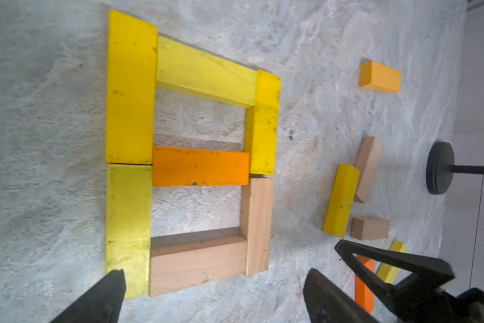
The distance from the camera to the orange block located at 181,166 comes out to fourteen centimetres.
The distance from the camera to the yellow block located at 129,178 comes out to thirteen centimetres.
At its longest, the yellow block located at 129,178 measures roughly nine centimetres.
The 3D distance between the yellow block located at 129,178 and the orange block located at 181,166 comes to four centimetres.
